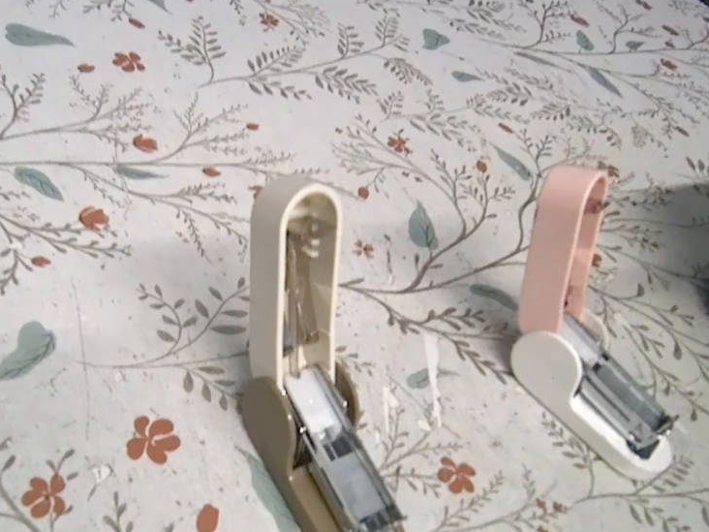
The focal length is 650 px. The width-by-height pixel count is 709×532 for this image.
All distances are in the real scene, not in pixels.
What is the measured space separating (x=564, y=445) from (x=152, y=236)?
173mm

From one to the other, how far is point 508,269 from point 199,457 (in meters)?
0.18

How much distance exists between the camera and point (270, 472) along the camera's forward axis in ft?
0.65

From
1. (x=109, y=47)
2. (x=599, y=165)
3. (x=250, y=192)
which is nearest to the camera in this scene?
(x=250, y=192)

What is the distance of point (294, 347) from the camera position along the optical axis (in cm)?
19.3

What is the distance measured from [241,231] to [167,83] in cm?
9.7

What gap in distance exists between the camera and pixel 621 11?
633 millimetres

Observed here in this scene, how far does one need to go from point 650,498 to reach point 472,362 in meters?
0.08

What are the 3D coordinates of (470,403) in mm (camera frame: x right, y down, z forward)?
(41, 50, 255)

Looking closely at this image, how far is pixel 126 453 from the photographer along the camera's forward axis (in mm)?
183

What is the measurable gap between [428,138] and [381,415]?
183 millimetres

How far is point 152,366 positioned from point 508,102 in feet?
1.00

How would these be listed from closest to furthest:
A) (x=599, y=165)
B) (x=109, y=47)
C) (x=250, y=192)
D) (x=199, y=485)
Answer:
(x=199, y=485) → (x=250, y=192) → (x=109, y=47) → (x=599, y=165)

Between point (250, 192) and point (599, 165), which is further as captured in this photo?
point (599, 165)

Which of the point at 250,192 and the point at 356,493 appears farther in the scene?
the point at 250,192

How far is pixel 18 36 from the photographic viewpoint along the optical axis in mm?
301

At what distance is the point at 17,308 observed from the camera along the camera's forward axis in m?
0.20

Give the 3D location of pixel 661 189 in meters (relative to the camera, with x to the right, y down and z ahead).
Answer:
(0.172, -0.038, 0.434)

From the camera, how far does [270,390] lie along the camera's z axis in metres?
0.19

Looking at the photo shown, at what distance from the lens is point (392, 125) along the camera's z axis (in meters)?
0.37

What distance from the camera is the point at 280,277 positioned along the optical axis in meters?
0.18

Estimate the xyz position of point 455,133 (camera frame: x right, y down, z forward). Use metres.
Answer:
(0.051, -0.066, 0.391)

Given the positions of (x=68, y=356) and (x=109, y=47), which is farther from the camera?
(x=109, y=47)
